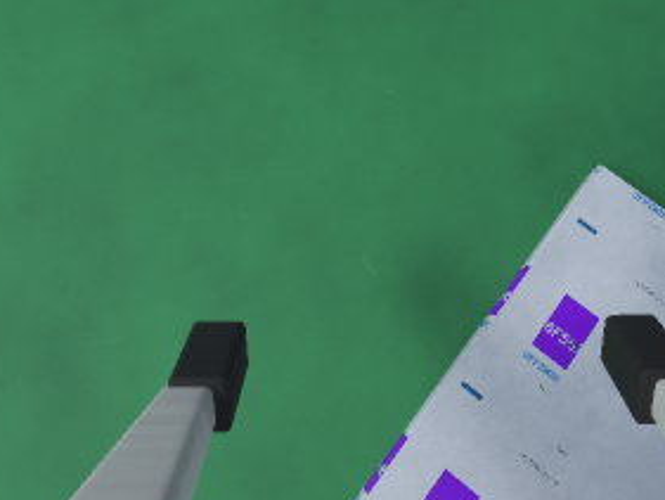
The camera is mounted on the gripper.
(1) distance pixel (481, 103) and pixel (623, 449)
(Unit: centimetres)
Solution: Approximately 11.0 cm.
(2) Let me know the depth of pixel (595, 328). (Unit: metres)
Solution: 0.190 m.
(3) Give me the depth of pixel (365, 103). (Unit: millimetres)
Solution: Close to 214 mm.
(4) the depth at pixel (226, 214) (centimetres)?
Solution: I'd estimate 21.0 cm.
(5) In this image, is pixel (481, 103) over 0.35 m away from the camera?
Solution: No.
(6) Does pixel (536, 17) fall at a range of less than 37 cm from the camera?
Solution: Yes.
